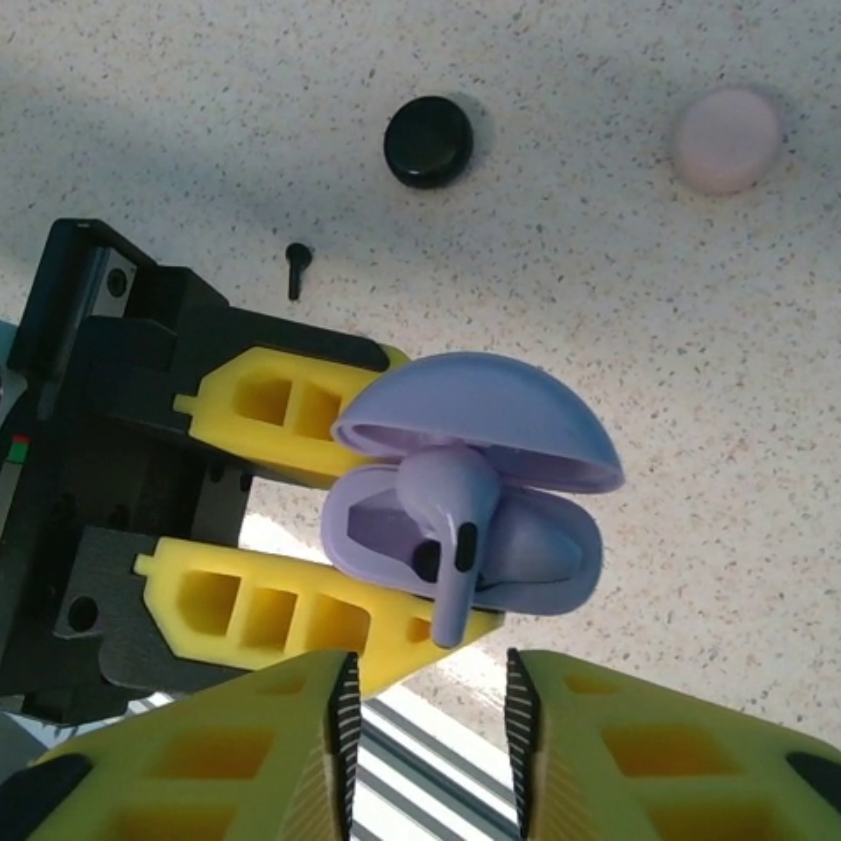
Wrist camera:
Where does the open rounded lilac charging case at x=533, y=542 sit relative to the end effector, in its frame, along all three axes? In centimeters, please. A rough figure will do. right 2 cm, up 1 cm, forward 2 cm
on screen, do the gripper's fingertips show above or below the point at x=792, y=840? above
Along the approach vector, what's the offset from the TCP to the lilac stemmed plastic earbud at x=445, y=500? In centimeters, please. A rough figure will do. ~2 cm
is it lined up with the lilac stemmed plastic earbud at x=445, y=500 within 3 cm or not yes
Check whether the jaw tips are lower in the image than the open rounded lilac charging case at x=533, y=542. yes
